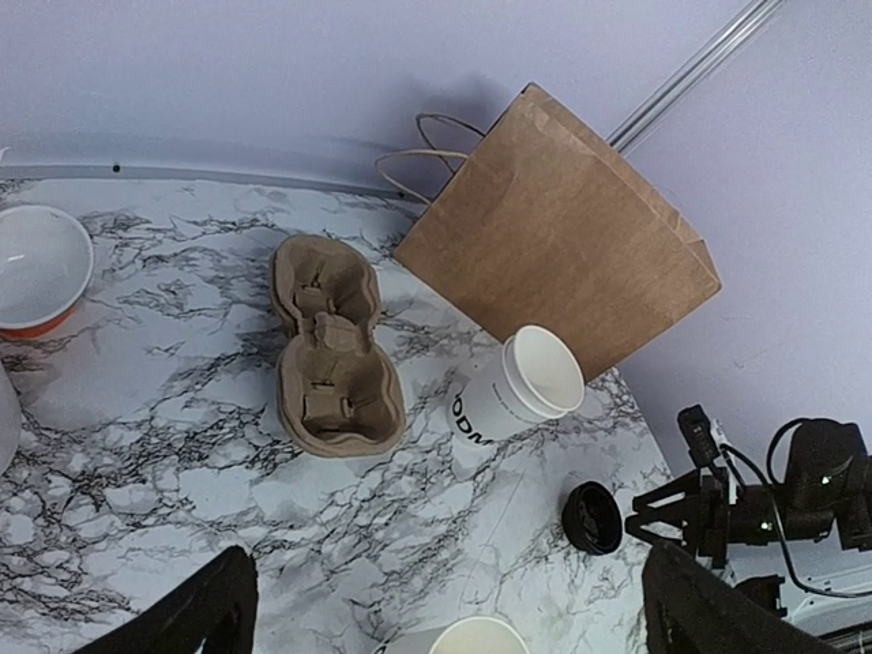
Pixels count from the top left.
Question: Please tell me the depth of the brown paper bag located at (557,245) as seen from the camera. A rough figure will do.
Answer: 19 in

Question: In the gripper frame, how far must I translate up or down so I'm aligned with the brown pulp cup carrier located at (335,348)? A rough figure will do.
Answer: 3 in down

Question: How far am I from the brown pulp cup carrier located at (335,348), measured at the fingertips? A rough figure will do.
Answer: 12 in

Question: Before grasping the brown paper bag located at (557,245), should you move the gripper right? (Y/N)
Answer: Y

